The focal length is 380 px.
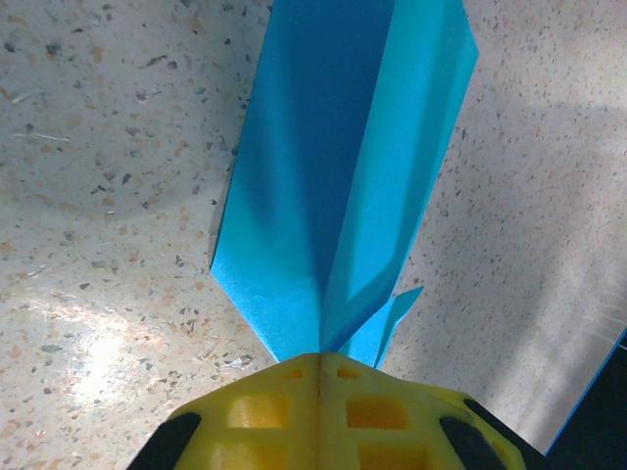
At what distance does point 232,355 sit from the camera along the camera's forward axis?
5.63 inches

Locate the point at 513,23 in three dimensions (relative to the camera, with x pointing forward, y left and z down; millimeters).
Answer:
(166, -88, -93)

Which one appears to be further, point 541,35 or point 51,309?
point 541,35

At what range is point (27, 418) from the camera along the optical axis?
0.353 feet

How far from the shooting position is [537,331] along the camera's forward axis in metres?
0.34

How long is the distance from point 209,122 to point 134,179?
25 mm

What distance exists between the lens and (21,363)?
101 mm

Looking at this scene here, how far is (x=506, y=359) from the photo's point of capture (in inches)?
12.42

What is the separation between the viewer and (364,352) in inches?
7.39

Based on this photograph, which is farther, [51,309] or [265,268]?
[265,268]

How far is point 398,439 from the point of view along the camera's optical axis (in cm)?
5.8

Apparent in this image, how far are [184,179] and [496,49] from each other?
14.5 cm

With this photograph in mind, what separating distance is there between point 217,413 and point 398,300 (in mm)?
140

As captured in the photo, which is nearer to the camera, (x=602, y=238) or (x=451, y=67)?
(x=451, y=67)

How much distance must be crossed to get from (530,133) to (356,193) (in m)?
0.13

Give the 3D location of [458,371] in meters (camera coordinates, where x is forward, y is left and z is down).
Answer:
(0.268, -0.102, 0.097)

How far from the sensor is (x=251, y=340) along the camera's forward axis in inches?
5.73
